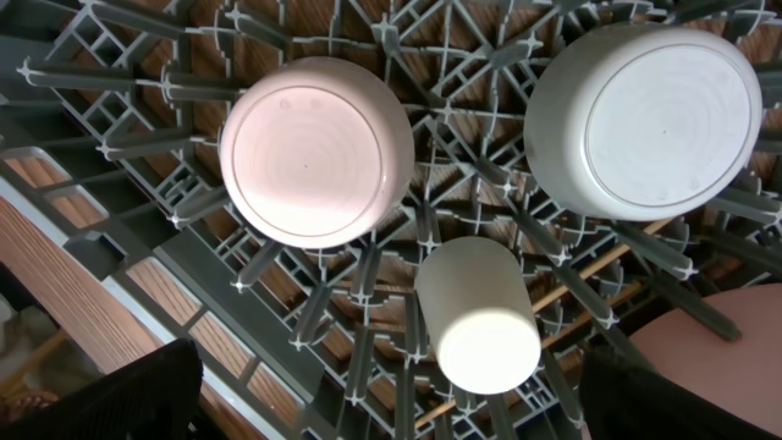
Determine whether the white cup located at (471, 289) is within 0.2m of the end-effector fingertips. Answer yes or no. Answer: yes
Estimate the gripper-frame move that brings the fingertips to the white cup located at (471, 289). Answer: right 0.045m, down 0.062m, forward 0.115m
